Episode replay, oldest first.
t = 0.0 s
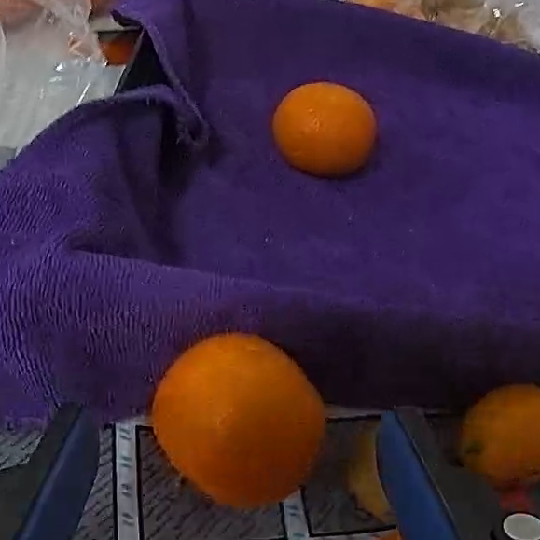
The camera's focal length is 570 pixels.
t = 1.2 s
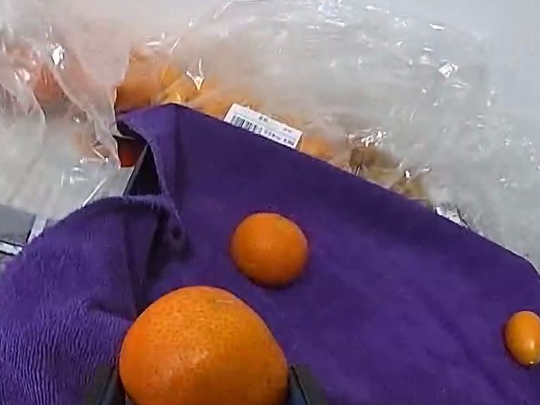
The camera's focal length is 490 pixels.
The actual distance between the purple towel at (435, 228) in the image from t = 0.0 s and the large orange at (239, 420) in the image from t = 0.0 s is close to 13.1 centimeters.
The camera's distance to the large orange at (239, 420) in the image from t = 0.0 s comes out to 11.9 centimeters.
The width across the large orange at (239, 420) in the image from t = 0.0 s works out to 4.1 centimeters.
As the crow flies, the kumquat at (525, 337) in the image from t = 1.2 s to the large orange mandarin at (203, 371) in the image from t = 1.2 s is 28.9 centimeters.
